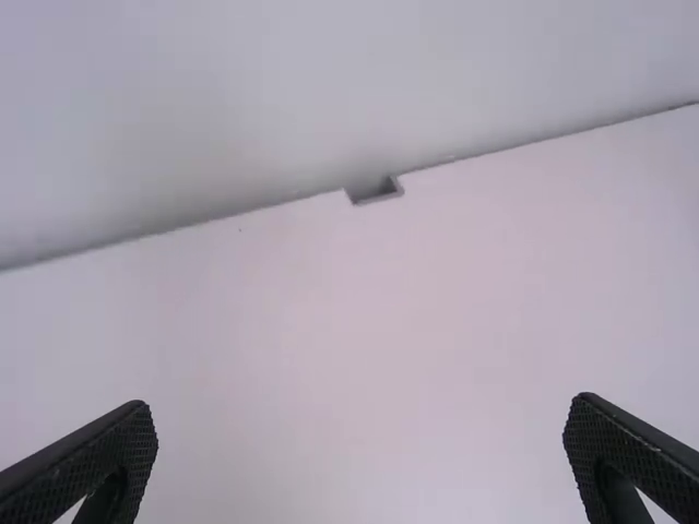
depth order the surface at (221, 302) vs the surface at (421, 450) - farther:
surface at (221, 302)
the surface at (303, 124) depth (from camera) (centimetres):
43.6
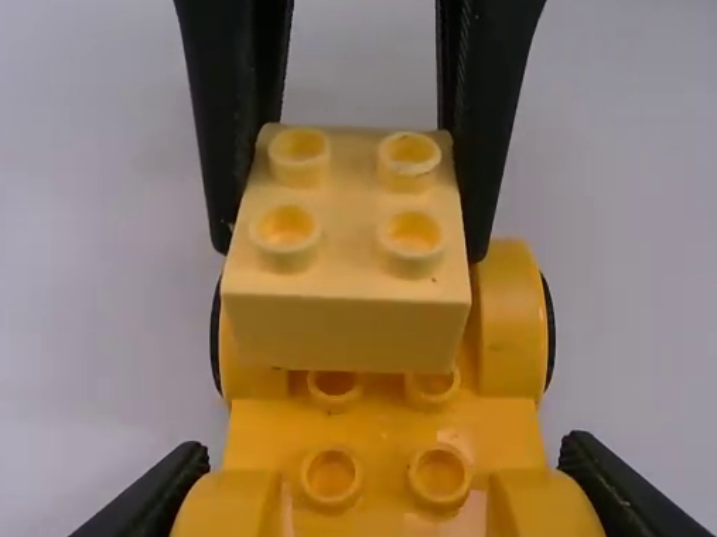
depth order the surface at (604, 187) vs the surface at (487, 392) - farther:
surface at (604, 187)
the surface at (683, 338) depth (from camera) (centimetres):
12.3
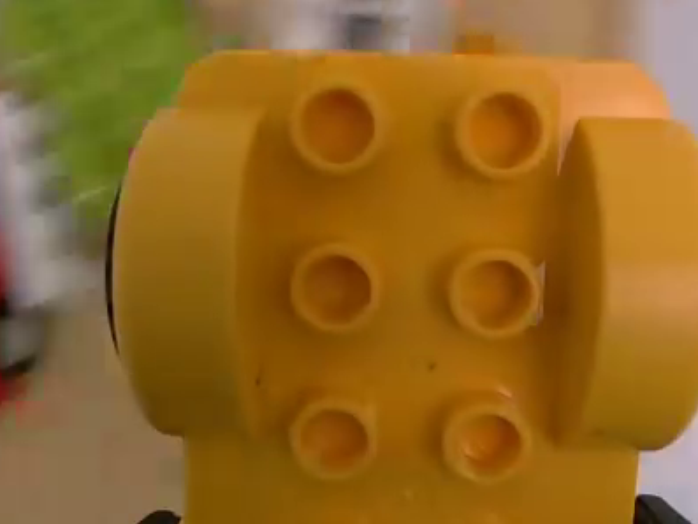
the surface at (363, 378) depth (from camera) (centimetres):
7.5
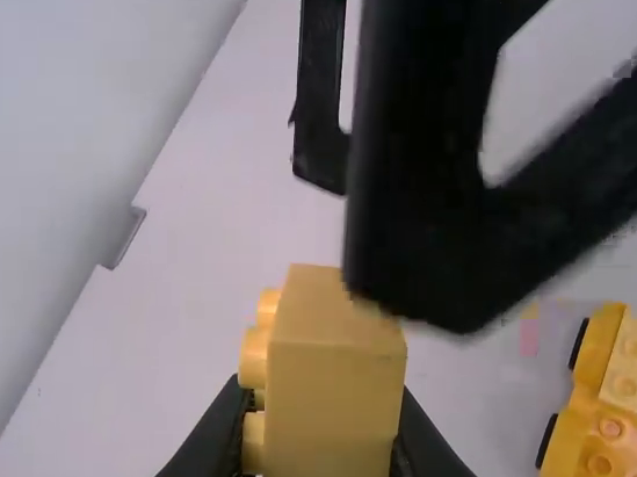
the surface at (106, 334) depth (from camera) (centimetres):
39.2
